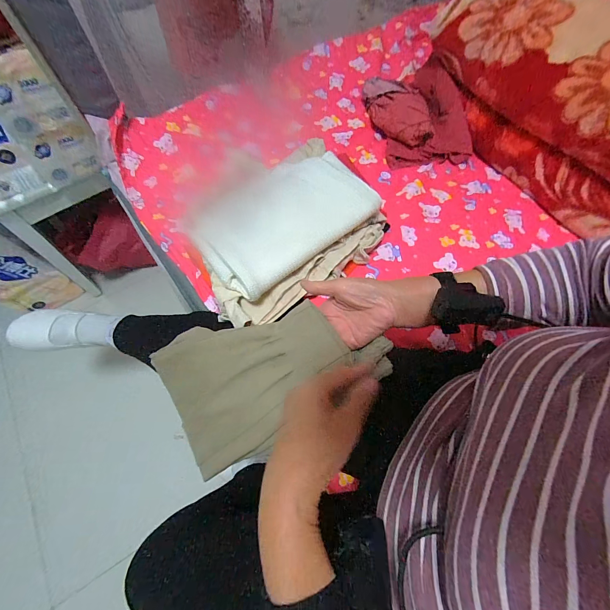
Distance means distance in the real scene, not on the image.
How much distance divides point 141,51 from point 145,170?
1.123 feet

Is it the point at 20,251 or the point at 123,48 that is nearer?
the point at 123,48

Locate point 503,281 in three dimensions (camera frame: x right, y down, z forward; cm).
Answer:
(22.6, -2.6, 34.1)

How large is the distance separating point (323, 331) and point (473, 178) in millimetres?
583

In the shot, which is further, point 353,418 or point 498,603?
point 353,418

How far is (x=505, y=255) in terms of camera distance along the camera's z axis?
603 mm

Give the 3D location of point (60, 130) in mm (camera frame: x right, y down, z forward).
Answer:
(-567, -403, 694)

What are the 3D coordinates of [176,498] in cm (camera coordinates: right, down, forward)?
(-43.6, 65.4, 101.6)

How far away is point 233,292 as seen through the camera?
51.7 cm

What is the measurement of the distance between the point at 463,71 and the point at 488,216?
319mm

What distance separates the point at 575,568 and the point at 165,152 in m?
0.854

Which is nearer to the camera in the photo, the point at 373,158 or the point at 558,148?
the point at 558,148

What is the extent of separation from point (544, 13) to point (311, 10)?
56.2 cm

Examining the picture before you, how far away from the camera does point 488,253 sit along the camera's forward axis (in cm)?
60.4

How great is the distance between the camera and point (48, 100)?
649 mm

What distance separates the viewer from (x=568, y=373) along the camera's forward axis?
0.705 feet

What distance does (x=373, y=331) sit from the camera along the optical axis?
1.249 ft

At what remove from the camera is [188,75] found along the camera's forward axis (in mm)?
823

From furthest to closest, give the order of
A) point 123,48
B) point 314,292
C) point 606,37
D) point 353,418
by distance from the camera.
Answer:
1. point 123,48
2. point 606,37
3. point 314,292
4. point 353,418

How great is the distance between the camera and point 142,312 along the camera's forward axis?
1.195m

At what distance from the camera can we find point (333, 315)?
0.412m

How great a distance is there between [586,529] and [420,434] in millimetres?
176

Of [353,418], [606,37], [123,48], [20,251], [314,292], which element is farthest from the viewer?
[20,251]
